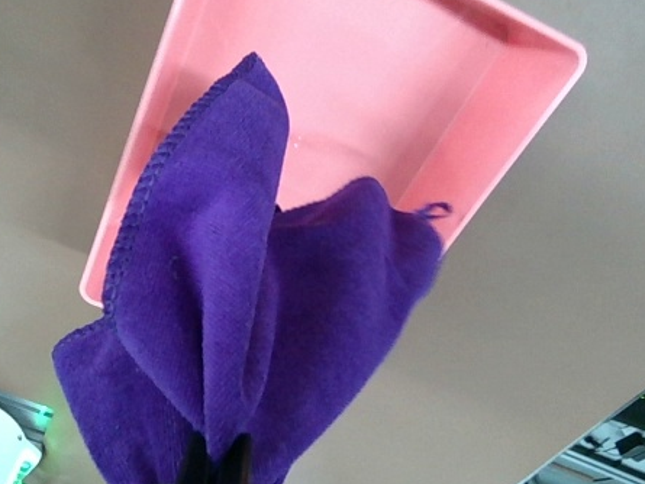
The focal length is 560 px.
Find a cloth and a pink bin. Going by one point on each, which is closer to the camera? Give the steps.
Cloth: at (251, 313), depth ≈ 14.9 cm
Pink bin: at (419, 84), depth ≈ 44.7 cm
Depths: 14.9 < 44.7
Answer: cloth
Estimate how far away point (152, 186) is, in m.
0.17
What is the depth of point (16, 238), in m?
0.54
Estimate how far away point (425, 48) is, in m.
0.43
